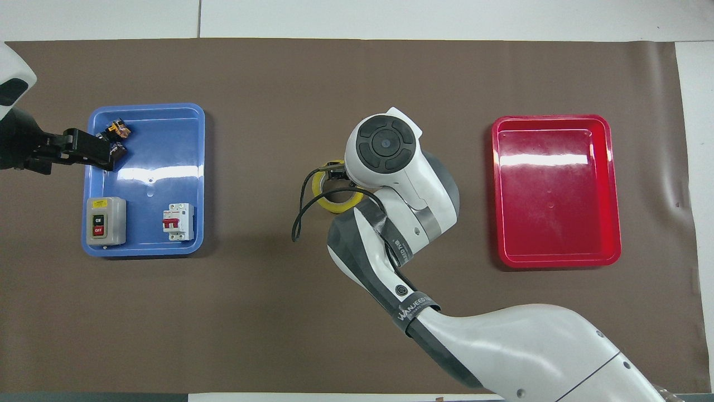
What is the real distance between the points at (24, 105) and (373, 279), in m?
0.955
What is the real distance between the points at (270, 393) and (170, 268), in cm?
34.5
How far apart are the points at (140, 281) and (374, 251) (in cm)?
63.6
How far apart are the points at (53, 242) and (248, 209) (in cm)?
43.7
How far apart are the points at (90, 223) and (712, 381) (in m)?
1.358
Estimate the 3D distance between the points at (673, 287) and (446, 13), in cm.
80.2
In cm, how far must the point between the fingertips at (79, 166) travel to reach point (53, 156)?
8.5
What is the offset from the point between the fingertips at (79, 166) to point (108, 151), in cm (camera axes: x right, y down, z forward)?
7.3, -1.4, -4.8
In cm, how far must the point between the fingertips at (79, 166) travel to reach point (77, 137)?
11.7
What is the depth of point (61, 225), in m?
0.850
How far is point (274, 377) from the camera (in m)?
0.814
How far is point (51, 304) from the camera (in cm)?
83.3
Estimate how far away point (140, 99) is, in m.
0.881
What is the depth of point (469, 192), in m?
0.859
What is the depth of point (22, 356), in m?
0.813
